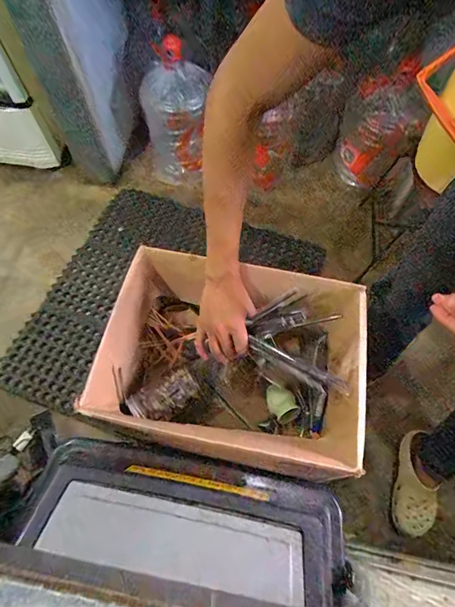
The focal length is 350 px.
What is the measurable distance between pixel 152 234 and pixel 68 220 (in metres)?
0.503

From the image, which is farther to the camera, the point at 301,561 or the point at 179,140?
the point at 179,140

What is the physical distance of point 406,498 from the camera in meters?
1.016

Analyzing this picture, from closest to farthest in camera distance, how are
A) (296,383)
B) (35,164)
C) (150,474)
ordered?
(150,474) < (296,383) < (35,164)

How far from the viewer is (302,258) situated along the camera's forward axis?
4.820ft

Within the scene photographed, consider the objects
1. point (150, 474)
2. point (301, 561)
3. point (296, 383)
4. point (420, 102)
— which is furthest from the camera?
point (420, 102)

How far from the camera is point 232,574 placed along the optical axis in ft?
1.306

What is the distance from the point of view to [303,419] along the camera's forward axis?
26.72 inches

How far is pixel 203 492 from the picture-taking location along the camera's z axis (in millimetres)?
479

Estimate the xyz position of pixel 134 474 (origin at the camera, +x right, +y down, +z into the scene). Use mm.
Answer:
(-132, 242, 495)

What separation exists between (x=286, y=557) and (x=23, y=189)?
173.2 centimetres

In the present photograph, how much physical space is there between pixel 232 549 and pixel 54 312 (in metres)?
1.131

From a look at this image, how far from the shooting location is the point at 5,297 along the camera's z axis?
4.855 ft

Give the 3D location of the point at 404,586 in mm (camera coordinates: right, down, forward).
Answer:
(318, 509, 628)

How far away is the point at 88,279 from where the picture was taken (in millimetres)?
682

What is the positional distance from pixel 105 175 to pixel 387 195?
1.248 metres

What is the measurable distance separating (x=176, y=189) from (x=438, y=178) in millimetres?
1021

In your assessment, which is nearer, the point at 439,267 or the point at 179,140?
the point at 439,267

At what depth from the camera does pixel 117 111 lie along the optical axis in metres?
1.415

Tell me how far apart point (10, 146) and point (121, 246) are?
2.521 ft

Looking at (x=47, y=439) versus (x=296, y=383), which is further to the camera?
(x=47, y=439)

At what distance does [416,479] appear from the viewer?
1037 mm

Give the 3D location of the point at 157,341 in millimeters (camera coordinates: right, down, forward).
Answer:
(-148, 79, 739)
